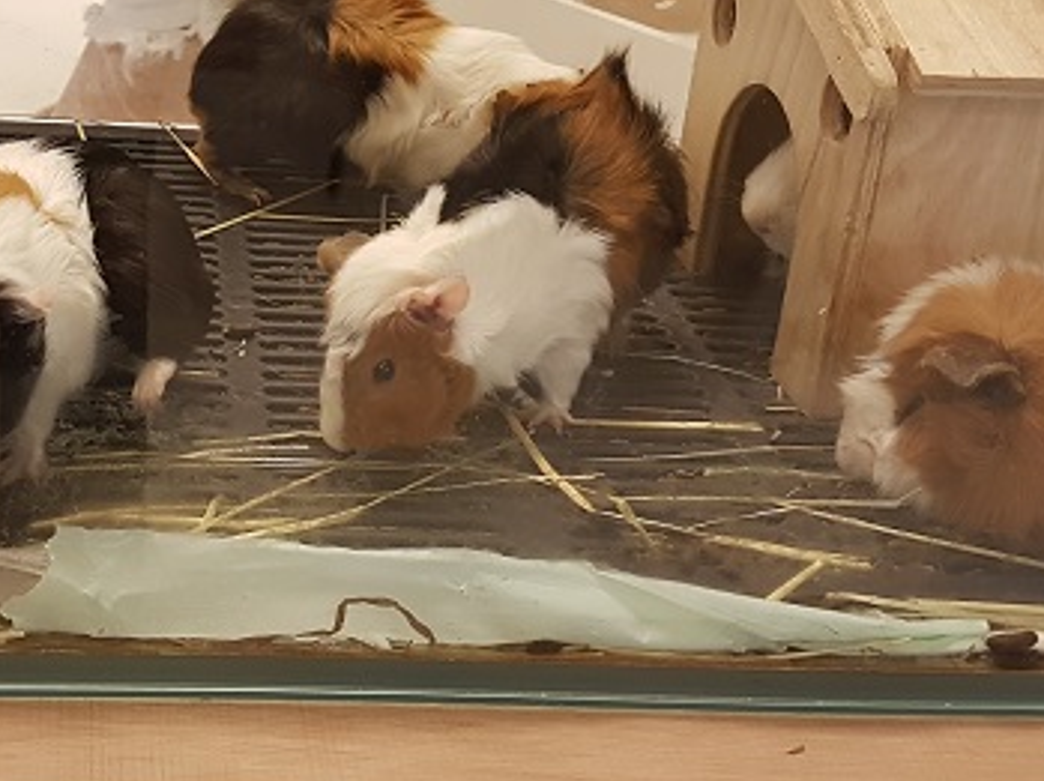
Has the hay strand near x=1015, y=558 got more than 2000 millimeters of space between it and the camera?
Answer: nope
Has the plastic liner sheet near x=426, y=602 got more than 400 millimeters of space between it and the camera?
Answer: yep
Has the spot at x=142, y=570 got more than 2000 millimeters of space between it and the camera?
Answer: nope
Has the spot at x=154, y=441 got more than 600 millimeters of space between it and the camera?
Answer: yep
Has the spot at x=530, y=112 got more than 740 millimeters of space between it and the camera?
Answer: yep
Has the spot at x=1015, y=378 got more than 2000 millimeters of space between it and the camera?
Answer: nope
